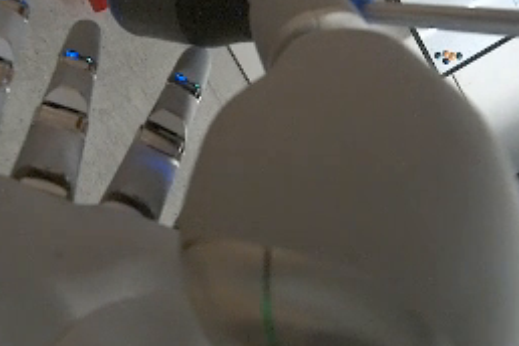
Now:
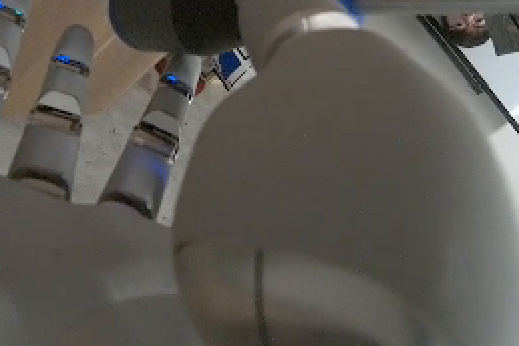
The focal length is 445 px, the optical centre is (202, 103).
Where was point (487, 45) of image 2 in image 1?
out of view
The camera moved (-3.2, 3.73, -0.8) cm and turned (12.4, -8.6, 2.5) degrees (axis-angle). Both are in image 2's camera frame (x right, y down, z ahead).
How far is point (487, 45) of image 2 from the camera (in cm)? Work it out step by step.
Same point in image 1: out of view, so can't triangulate
Estimated depth ≈ 186.4 cm
